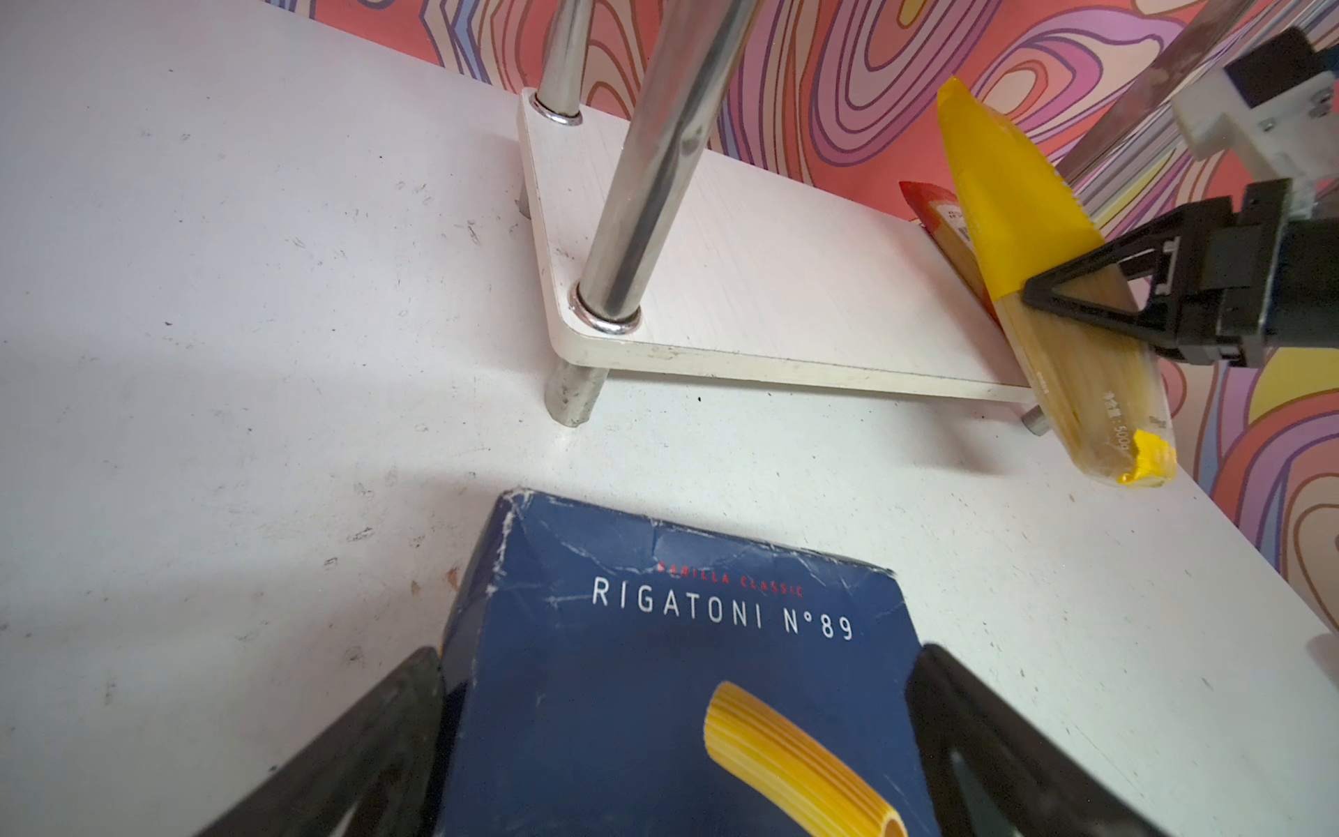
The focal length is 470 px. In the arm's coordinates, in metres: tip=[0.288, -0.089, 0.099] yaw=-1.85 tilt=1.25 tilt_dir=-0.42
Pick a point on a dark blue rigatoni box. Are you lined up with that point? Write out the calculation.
Dark blue rigatoni box: pixel (676, 672)
Going straight down, the gripper lands at: (630, 708)
Error right in the image: about 0.012 m
Error up in the image: about 0.009 m
Image right, in the arm's axes = (cos(yaw), sin(yaw)) = (cos(-1.85), sin(-1.85)) = (-0.276, -0.961)
Image up, in the arm's axes = (-sin(yaw), cos(yaw)) = (0.961, -0.276)
Move = error right * image right + error up * image up = 0.012 * (-0.276, -0.961) + 0.009 * (0.961, -0.276) = (0.005, -0.014) m
New position = tip + move = (0.288, -0.089) + (0.005, -0.014) = (0.293, -0.103) m
Distance to move = sqrt(0.005^2 + (-0.014)^2) = 0.015 m
Lined up (within 0.02 m)? 0.015 < 0.02, so yes
